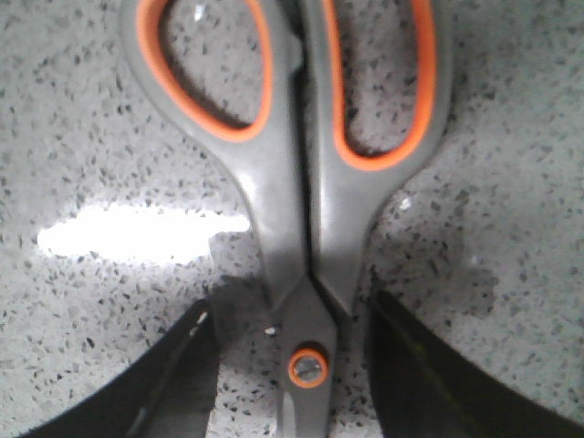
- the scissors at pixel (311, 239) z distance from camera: 11.6 cm.
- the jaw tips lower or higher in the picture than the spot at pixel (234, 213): Lower.
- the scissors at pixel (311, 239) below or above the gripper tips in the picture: Above.
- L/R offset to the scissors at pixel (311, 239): Right: 0.4 cm.
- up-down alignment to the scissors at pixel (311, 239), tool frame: Up: 2.3 cm.
